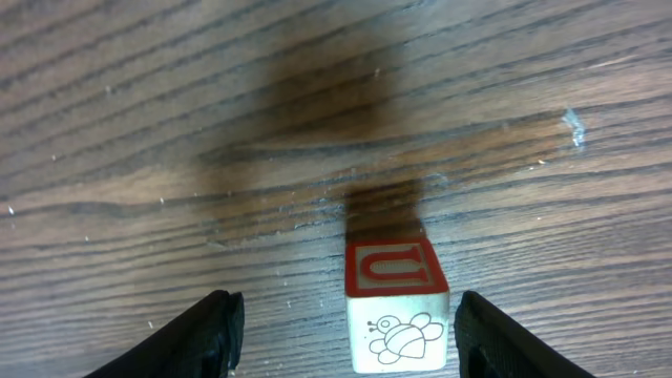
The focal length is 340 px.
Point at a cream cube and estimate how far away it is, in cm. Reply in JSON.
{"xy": [395, 279], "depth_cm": 10.2}
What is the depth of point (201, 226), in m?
0.122
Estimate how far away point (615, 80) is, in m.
0.101
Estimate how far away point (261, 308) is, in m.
0.136
